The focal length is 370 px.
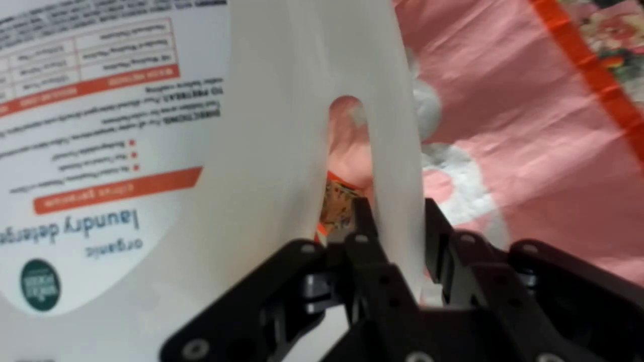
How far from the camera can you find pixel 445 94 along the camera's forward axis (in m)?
0.204

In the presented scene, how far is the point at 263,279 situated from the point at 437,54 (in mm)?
165

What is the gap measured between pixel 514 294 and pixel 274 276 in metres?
0.063

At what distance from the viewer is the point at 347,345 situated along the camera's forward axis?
85mm

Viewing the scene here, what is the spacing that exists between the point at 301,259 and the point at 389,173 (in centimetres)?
5.9

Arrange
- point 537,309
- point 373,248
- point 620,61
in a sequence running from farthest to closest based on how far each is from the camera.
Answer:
point 620,61
point 373,248
point 537,309

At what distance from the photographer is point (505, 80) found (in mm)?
200

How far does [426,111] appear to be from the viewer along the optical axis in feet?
0.673

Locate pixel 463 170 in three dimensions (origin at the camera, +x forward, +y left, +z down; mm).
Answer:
(199, -75, -7)

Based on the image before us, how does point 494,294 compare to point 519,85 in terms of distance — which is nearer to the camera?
point 494,294

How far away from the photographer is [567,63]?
0.195 metres

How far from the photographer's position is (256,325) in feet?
0.293

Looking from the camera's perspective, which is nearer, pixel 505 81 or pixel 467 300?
pixel 467 300

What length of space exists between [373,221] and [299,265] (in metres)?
0.042

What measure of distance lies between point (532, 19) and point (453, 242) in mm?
141

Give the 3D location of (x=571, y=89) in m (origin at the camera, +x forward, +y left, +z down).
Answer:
(0.195, -0.130, -0.049)

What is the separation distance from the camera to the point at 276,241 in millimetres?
152

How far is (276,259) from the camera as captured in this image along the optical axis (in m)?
0.114

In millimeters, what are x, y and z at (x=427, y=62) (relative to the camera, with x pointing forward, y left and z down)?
(208, -58, -68)

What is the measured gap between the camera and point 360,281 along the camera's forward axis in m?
0.096

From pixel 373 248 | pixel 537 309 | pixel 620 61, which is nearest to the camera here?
pixel 537 309

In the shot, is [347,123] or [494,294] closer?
[494,294]

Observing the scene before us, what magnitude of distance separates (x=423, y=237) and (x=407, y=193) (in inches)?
0.80
